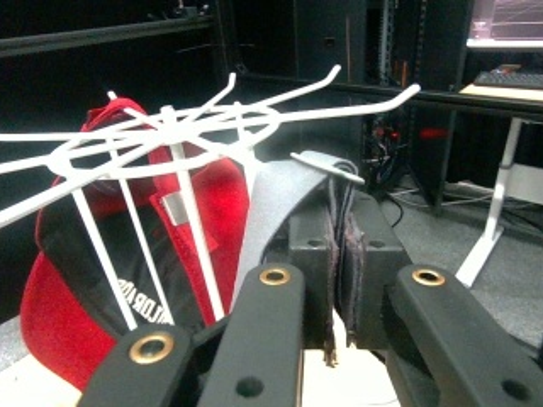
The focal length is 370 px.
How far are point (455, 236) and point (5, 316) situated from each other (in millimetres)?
1793

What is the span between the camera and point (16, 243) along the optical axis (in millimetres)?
1183

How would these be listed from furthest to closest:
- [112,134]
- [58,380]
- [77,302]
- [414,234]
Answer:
[414,234], [58,380], [77,302], [112,134]

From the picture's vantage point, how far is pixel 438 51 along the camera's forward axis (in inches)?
59.03

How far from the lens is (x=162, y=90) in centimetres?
136.1

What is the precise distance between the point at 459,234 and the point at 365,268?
6.066ft

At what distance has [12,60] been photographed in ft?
3.272

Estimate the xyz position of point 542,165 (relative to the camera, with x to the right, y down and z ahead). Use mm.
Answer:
(1269, -179, 1645)

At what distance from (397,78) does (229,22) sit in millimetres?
941

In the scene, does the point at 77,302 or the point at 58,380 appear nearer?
the point at 77,302

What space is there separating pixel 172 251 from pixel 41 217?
115 millimetres

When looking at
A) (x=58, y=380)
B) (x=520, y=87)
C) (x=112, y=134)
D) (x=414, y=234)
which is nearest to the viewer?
(x=112, y=134)

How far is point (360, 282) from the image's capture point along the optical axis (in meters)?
0.080

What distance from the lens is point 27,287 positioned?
330mm

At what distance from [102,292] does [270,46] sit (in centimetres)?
145.7

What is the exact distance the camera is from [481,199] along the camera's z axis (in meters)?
1.862

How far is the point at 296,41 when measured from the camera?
152.3 centimetres

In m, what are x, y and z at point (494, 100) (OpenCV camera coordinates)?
(0.550, -0.253, 0.872)

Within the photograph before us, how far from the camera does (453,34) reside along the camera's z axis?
1337mm

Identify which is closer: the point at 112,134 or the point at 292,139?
the point at 112,134

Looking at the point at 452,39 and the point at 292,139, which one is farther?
the point at 292,139

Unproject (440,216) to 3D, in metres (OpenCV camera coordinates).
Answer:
(0.869, 0.066, 1.846)

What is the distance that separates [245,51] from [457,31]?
87.7 centimetres
